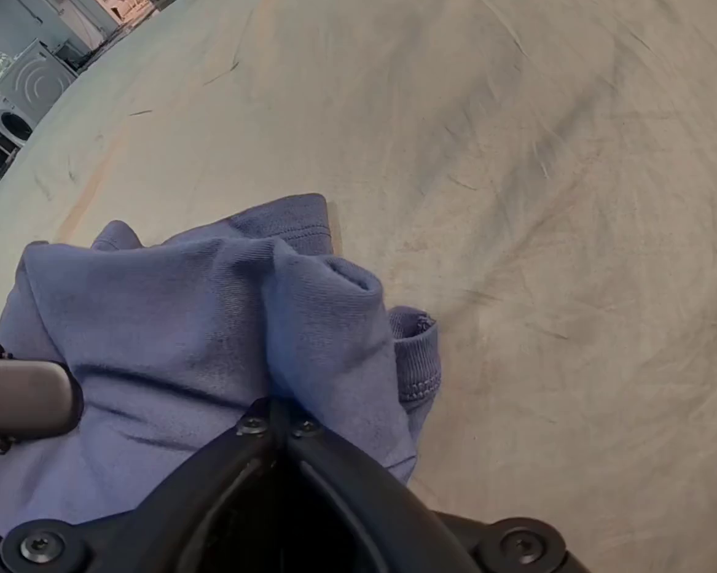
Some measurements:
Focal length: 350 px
Q1. Need depth of the spot at pixel (416, 115) from the camera. Report lengths in centimeters. Just the number.
A1. 15.3

Q2. The spot at pixel (116, 73) and the spot at pixel (155, 271): which one is nearer to the camera?
A2. spot at pixel (155, 271)

Q3. I'm checking: the spot at pixel (123, 303) further than 4.3 cm from the camera?
A3. Yep

Q4. Is the spot at pixel (348, 429) nearer the camera than the spot at pixel (386, 298), or is it the reverse?
A4. spot at pixel (348, 429)

Q5. I'd like to know the distance between the spot at pixel (123, 303) and the spot at pixel (348, 429). Report lengths in centimeters. Just the number.
A5. 9.1

Q6. Tell me the distance from the viewpoint to the spot at pixel (181, 367). Report lengths in centimeters. Just the number.
A6. 10.1

Q7. What's the length of the vector from the spot at pixel (416, 115) to the spot at pixel (116, 73) (centimeters)? Just the number.
A7. 65.4

